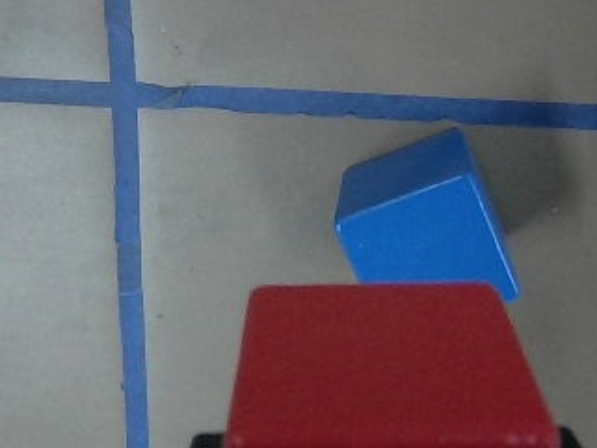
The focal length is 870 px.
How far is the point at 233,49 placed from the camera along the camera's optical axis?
0.316m

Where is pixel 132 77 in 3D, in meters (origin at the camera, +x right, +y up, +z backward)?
(-0.062, 0.055, -0.325)

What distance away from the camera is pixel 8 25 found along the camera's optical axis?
322mm

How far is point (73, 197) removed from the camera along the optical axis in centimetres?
34.7

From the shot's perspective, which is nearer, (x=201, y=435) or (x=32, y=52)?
(x=201, y=435)

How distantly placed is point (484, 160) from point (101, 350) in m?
0.179

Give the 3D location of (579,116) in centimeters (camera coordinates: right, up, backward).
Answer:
(10.2, 3.9, -31.2)

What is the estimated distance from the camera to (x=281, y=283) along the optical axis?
35.1 cm

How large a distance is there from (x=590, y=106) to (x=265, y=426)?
0.740 ft

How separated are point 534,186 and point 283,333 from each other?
198 millimetres

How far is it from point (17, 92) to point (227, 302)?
11.7cm

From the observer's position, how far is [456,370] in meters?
0.139

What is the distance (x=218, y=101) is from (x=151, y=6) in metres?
0.042

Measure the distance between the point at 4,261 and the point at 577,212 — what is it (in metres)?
0.230

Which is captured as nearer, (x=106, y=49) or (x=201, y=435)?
(x=201, y=435)

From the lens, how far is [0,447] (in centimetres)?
39.9

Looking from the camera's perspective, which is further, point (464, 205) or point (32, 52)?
point (32, 52)

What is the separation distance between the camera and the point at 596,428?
36.3 cm

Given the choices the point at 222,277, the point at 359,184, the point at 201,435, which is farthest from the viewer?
the point at 222,277

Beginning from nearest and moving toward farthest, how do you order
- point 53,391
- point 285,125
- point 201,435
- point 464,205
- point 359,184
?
point 201,435, point 464,205, point 359,184, point 285,125, point 53,391

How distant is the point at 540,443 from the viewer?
0.125 meters

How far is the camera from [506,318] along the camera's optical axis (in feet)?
0.507

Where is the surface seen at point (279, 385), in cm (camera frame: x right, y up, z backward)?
(-0.3, -2.5, -13.7)
